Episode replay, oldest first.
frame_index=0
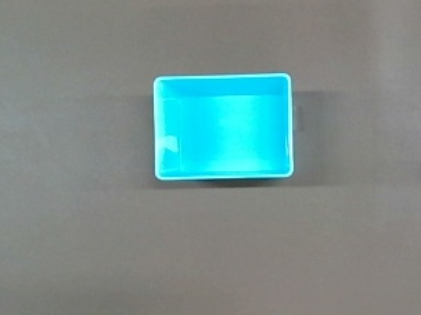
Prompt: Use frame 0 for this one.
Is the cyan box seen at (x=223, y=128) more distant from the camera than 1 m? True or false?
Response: False

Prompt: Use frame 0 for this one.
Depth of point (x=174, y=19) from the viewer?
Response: 0.658 m

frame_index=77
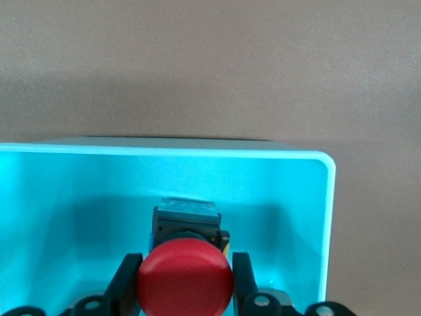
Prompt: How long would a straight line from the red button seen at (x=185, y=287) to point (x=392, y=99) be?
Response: 0.161 m

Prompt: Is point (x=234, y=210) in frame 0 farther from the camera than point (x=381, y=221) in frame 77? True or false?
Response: True

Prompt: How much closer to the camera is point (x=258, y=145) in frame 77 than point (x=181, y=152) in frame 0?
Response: 0.464 m

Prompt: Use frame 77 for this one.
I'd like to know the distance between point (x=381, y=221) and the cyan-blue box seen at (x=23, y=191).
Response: 0.205 m

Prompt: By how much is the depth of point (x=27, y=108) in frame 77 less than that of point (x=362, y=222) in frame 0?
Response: 0.391 m

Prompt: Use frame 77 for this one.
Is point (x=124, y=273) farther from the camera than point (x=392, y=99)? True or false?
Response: False

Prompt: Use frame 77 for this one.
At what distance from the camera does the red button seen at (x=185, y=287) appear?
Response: 0.141 m

